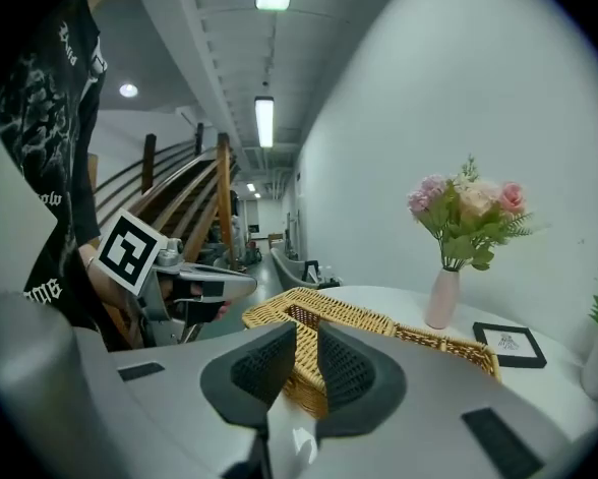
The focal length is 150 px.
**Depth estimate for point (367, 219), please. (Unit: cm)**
Around 91.1 cm.

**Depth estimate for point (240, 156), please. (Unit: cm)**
Around 360.2 cm.

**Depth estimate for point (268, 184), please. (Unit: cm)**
Around 488.0 cm.

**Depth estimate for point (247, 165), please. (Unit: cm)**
Around 420.6 cm.

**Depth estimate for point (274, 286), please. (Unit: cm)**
Around 251.5 cm.

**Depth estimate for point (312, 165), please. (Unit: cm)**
Around 217.2 cm.

